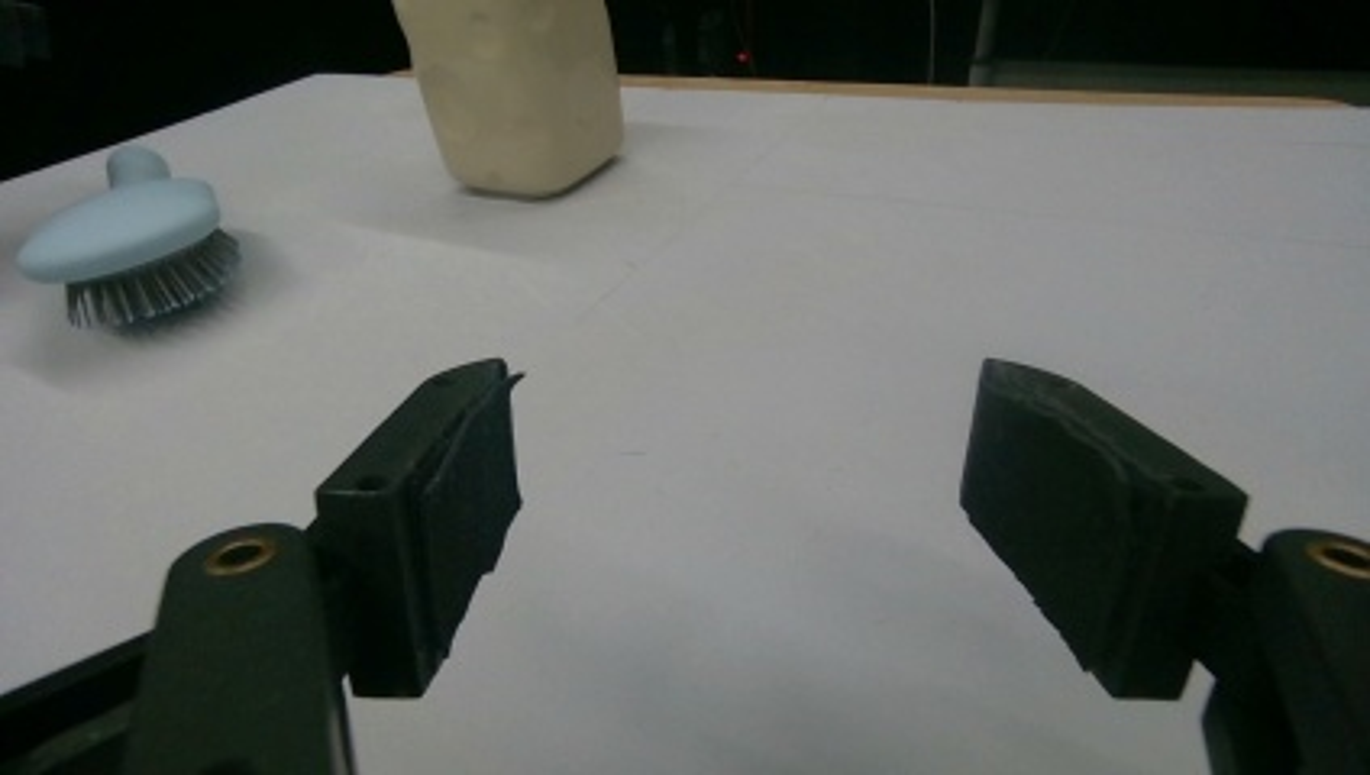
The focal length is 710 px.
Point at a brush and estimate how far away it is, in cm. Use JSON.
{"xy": [134, 250], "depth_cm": 25.6}
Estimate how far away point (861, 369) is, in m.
0.219
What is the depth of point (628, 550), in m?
0.173
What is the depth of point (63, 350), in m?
0.284
